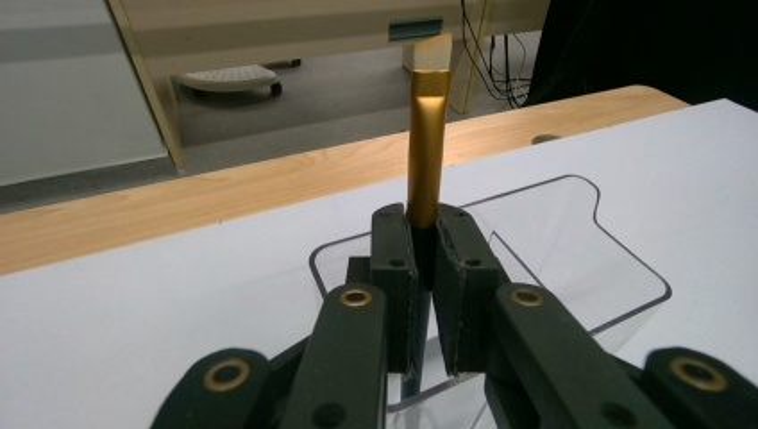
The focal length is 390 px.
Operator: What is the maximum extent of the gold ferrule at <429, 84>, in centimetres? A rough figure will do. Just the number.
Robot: 4
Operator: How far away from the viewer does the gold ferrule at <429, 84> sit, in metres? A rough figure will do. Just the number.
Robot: 0.09
